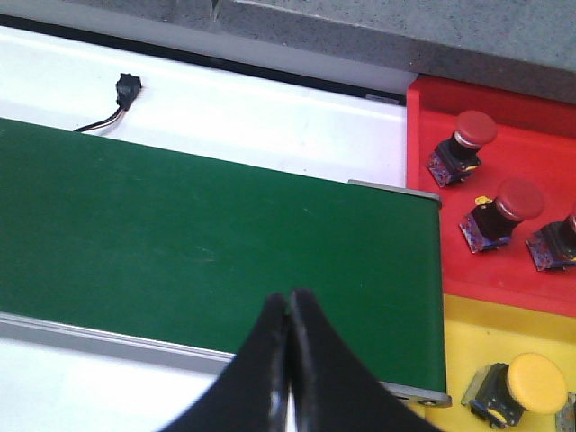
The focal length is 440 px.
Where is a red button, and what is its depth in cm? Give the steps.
Pixel: (474, 126)
Endpoints: (462, 112), (490, 141)
Apparent size = √((490 − 462)² + (141 − 112)²) = 40 px
True size ≈ 3.6 cm
Distance = focal length × true size ÷ apparent size = 440 × 3.6 ÷ 40 = 39.6 cm
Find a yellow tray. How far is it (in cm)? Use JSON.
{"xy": [487, 333], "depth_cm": 37.5}
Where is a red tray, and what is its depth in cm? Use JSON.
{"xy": [533, 148], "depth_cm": 49.2}
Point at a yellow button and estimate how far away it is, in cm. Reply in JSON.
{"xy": [536, 384], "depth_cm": 28.2}
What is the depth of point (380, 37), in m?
0.431
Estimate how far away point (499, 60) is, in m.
0.430
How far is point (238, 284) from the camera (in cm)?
30.5
